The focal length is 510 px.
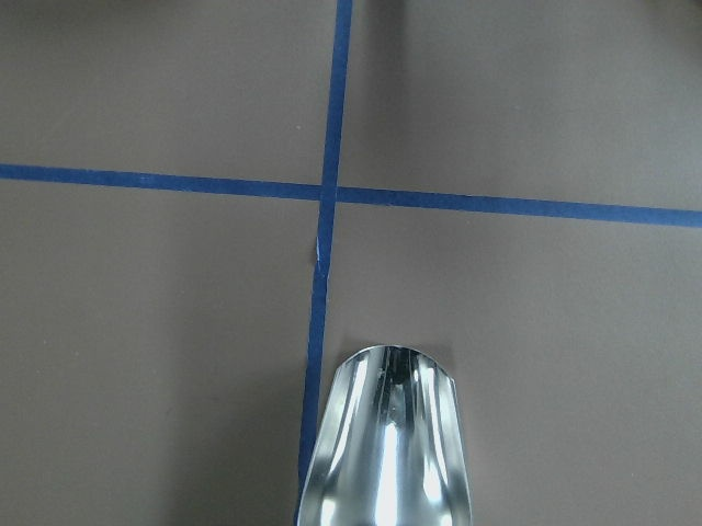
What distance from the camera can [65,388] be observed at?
33.6 centimetres

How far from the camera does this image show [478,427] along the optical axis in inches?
12.68

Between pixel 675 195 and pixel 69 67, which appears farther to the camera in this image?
pixel 69 67

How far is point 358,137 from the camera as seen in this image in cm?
32.7

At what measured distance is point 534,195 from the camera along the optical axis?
1.049ft

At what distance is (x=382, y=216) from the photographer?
1.067 feet

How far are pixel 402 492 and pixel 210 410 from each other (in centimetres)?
13.1

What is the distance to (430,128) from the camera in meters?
0.33

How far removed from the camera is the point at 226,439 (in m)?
0.33

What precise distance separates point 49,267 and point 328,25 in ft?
0.80

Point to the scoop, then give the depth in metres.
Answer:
[385, 437], 0.302 metres

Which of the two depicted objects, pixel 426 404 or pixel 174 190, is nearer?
pixel 426 404

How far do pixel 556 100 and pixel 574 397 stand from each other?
187 millimetres

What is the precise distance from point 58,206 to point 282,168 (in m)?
0.15

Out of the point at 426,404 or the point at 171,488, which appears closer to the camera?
the point at 426,404

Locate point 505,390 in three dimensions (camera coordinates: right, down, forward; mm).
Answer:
(96, 81, 318)

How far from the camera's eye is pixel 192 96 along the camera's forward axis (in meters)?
0.33

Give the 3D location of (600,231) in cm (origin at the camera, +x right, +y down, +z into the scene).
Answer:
(15.5, -1.8, 31.7)
